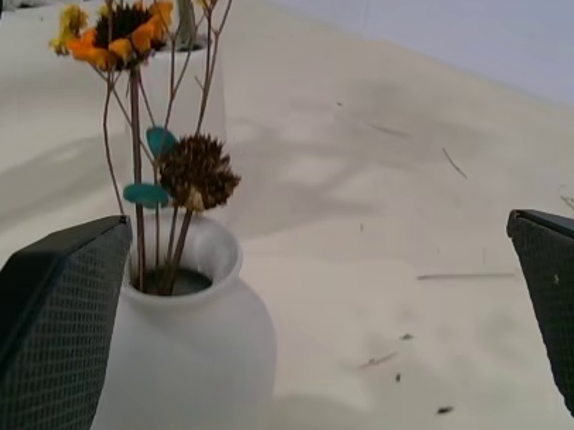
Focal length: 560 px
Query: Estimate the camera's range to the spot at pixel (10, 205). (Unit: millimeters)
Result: It's roughly 405mm from the lens.
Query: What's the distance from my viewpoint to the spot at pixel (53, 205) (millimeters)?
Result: Estimated at 409mm.
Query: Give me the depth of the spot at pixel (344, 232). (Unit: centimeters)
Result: Approximately 41.5cm.
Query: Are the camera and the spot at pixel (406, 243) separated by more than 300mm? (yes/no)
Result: yes
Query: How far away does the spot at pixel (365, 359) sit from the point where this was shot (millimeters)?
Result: Roughly 316mm from the viewpoint.
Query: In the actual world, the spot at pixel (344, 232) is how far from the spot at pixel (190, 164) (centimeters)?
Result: Looks like 24.2cm.
